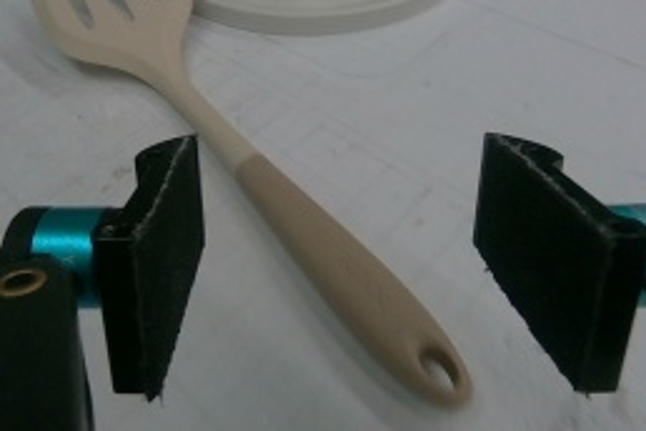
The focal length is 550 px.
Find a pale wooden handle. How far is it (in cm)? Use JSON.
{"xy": [389, 324], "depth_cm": 16.8}
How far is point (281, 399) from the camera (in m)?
0.169
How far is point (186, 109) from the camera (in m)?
0.258
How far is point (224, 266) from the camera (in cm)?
20.3
